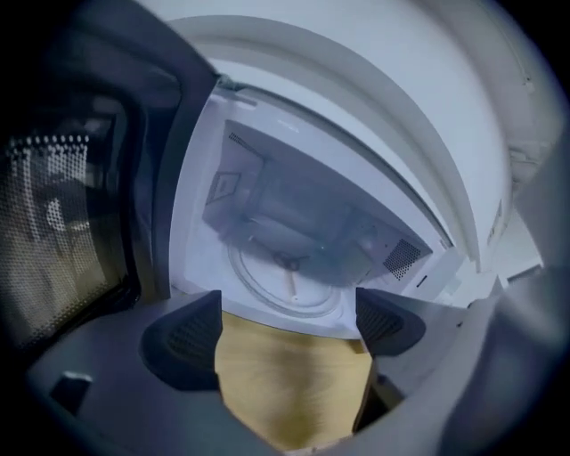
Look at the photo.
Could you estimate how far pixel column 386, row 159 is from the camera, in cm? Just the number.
8.9
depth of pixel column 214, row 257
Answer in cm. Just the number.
18.4
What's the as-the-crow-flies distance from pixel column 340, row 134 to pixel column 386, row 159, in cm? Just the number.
4.4
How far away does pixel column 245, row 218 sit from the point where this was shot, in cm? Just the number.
34.5
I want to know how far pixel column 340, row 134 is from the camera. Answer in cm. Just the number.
8.5
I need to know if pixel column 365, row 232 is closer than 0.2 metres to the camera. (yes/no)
No
